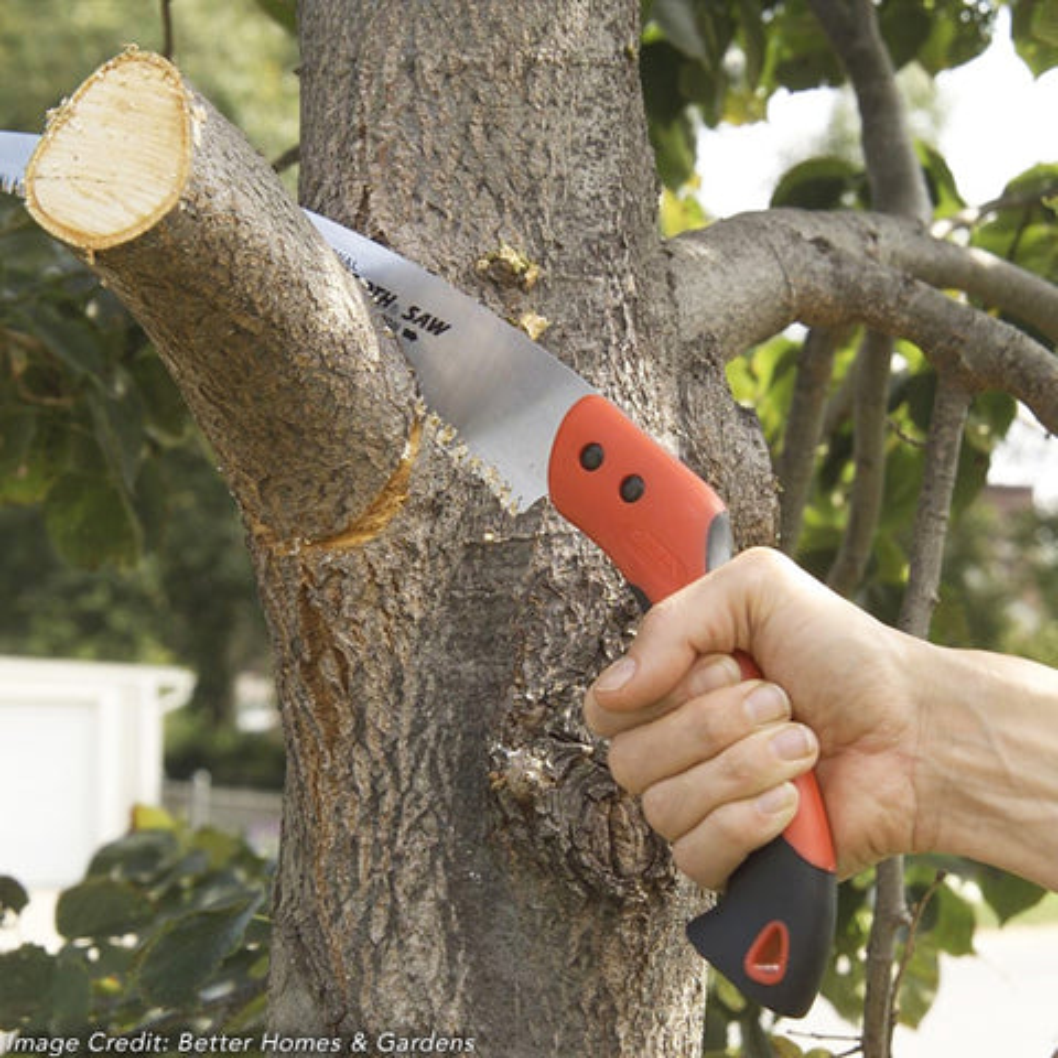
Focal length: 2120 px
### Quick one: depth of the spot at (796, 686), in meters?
0.669 meters

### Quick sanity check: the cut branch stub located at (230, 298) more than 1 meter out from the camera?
No

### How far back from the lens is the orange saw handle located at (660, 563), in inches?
27.1 inches

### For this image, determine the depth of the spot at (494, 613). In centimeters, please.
70.0 centimeters

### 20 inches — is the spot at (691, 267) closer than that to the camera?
No

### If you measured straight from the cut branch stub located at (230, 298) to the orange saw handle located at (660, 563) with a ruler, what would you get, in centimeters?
17.0 centimeters

